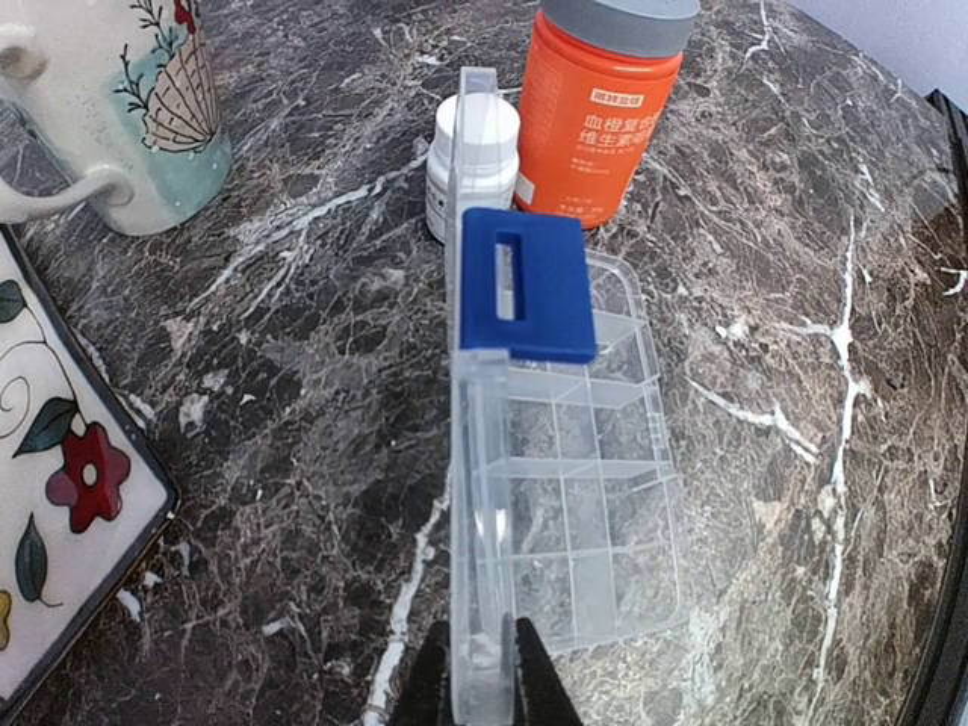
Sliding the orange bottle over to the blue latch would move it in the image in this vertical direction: down.
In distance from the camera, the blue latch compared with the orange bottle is closer.
